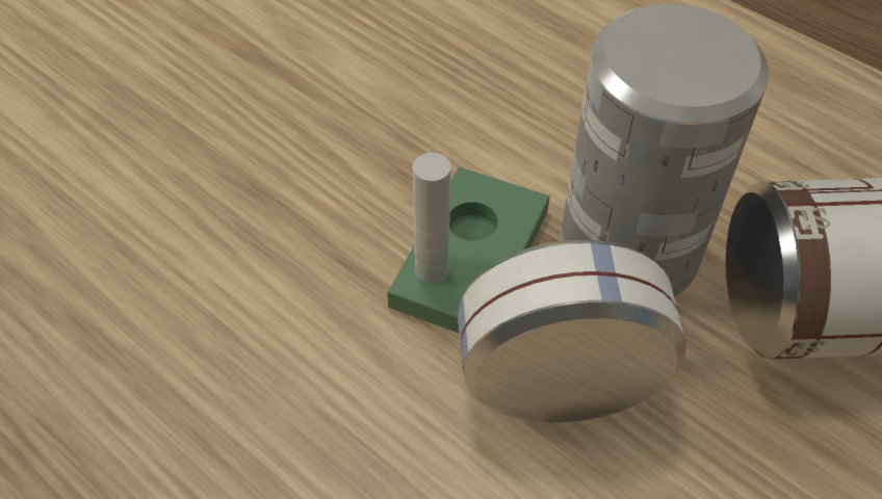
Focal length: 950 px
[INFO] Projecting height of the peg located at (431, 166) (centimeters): 6.8
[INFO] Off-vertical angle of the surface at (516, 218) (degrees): 90
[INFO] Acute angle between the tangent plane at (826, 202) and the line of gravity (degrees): 81
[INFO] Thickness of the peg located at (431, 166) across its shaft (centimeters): 1.5
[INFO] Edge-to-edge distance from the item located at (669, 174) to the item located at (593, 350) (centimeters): 2.1
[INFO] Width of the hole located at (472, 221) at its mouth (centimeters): 2.4
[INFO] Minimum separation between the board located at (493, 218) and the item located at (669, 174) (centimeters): 1.0
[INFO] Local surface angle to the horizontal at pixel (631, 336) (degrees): 90
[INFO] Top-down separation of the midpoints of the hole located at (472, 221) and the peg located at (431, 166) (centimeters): 3.4
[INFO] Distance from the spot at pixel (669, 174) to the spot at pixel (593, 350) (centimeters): 7.3
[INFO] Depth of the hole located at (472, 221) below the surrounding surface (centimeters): 1.0
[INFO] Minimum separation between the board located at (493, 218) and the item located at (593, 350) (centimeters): 0.8
